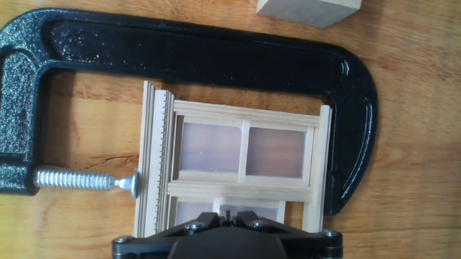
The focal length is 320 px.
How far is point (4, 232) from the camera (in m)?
0.250
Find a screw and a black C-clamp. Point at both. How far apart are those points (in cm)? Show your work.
Screw: pixel (53, 176), depth: about 23.1 cm
Black C-clamp: pixel (55, 39), depth: about 23.4 cm
Difference across the image: about 9.7 cm
Depth difference = 23.4 - 23.1 = 0.3 cm
Total distance = sqrt(difference across the image^2 + depth difference^2) = sqrt(9.7^2 + 0.3^2) = 9.7 cm
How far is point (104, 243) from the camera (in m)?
0.262
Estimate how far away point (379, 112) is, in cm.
29.0
